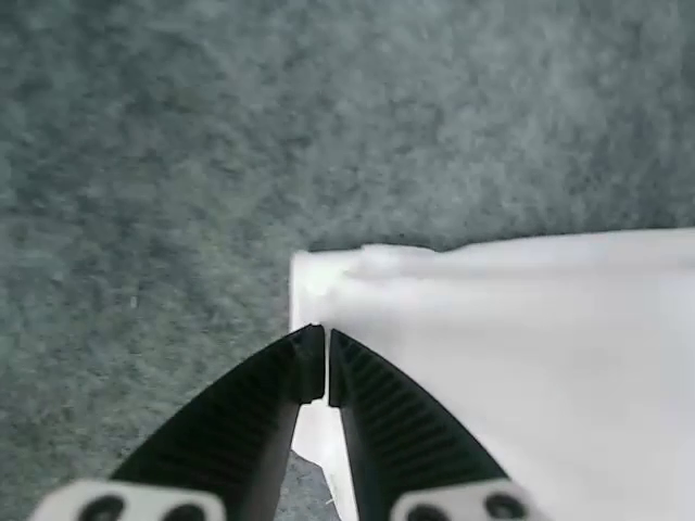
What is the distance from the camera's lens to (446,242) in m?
0.14

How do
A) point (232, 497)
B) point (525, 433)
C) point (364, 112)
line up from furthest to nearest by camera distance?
1. point (525, 433)
2. point (364, 112)
3. point (232, 497)

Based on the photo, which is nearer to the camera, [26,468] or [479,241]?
[479,241]

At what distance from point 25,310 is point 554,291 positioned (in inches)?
6.16

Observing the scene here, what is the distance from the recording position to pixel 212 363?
0.513ft

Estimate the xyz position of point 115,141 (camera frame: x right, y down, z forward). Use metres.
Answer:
(-0.063, -0.031, 0.128)

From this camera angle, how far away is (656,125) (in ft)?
0.42

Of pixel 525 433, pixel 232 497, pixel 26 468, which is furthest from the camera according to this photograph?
pixel 26 468

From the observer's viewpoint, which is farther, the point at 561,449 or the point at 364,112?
the point at 561,449

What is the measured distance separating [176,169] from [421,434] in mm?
92

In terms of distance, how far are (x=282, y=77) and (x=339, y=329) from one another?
0.225 feet

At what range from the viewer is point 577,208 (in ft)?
0.45

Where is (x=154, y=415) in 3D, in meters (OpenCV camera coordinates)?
(-0.068, 0.051, 0.164)

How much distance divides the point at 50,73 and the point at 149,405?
0.10 meters

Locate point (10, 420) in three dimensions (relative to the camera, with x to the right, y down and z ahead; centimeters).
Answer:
(-11.8, 5.4, 16.5)

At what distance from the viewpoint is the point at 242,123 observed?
127 millimetres

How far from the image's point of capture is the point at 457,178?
5.25 inches

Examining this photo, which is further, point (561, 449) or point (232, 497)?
point (561, 449)

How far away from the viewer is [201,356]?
0.510 feet

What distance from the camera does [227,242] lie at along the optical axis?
14.0 centimetres

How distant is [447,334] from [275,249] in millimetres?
56

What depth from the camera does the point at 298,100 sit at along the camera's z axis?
0.409ft

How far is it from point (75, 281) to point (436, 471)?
0.12 meters
